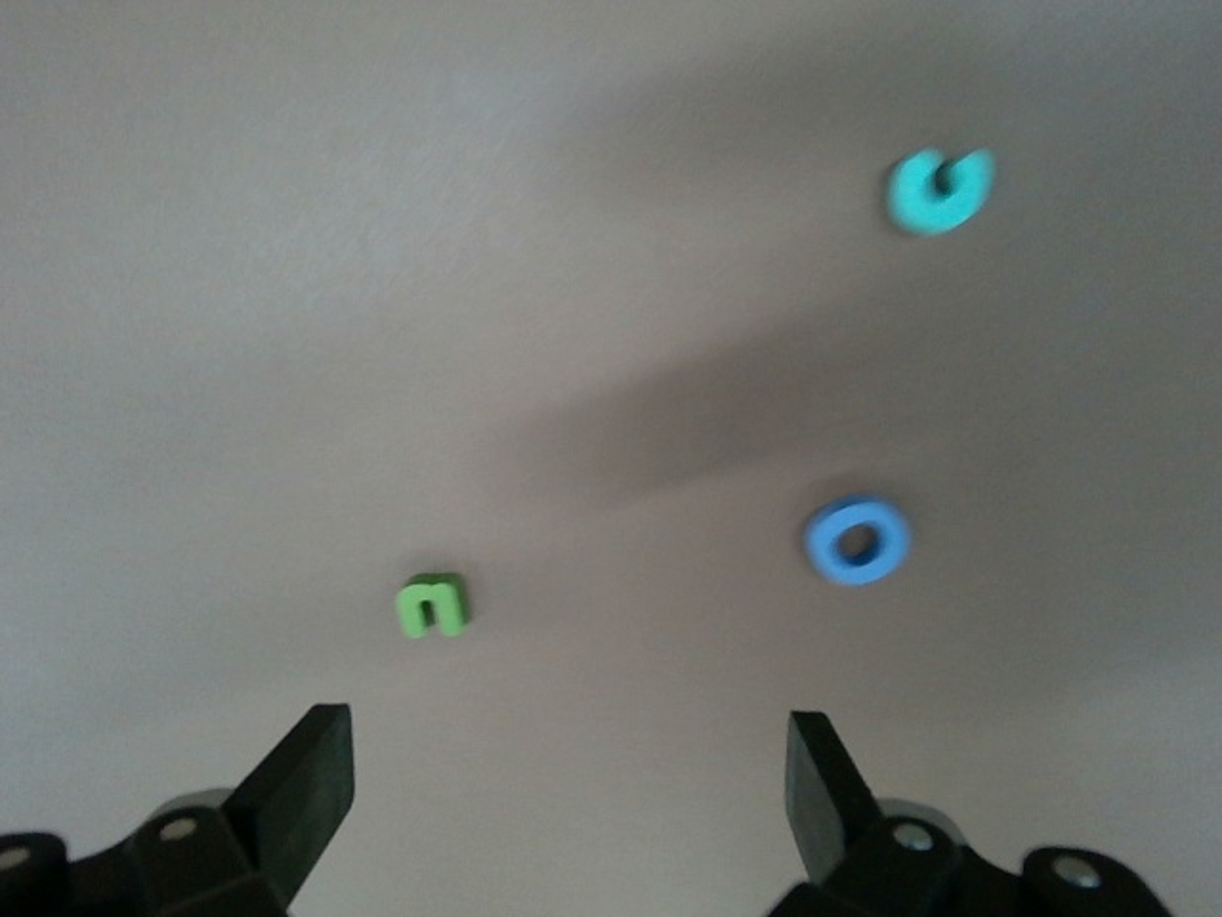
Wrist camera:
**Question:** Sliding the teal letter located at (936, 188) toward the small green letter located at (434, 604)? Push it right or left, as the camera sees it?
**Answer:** Left

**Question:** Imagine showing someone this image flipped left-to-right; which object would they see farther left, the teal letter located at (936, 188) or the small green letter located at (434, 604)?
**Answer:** The teal letter

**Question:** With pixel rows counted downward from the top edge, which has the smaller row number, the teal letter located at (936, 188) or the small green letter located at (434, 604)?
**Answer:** The teal letter

